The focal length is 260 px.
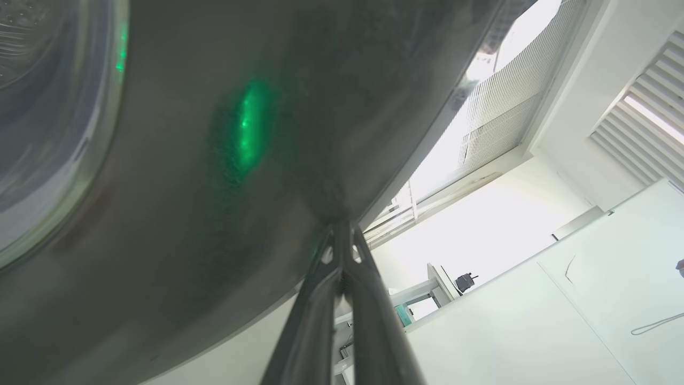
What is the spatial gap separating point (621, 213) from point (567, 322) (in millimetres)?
538

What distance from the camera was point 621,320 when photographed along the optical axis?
90.2 cm

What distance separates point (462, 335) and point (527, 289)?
12.62 inches

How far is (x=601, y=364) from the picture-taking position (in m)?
0.863

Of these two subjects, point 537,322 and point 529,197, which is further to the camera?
point 529,197

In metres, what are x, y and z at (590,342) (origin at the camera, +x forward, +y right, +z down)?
(0.896, 0.909, 0.510)

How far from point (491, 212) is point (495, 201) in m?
0.107

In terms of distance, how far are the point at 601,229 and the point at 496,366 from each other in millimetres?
723

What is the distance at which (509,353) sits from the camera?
93.5cm

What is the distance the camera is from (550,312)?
96.0 cm

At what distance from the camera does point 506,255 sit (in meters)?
1.893

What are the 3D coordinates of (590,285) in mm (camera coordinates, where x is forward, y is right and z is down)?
(967, 969, 321)

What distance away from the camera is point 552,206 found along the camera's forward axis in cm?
200.7

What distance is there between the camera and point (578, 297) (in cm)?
96.1

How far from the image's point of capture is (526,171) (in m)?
2.181

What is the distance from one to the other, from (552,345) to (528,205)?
4.692 feet

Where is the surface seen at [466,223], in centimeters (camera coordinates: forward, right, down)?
(206.8, 99.8, 16.1)

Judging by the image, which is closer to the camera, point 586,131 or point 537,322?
point 537,322

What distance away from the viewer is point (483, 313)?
1.006m

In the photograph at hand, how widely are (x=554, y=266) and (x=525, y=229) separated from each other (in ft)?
3.578
